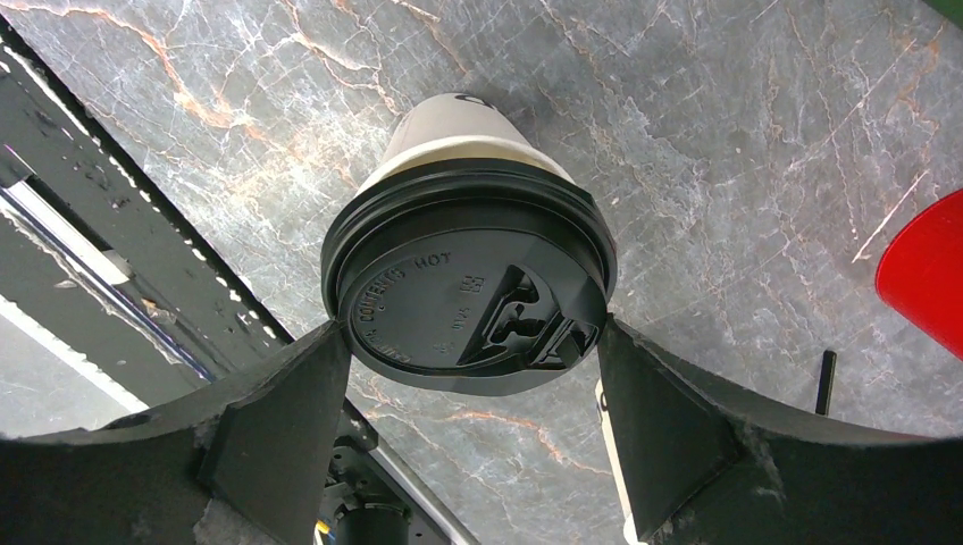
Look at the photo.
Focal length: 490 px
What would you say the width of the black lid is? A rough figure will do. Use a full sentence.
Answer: The width across the black lid works out to 83 mm.
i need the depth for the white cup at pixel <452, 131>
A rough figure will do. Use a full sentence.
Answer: The white cup at pixel <452, 131> lies at roughly 162 mm from the camera.
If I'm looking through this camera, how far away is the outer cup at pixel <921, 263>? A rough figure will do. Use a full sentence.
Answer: The outer cup at pixel <921, 263> lies at roughly 312 mm from the camera.
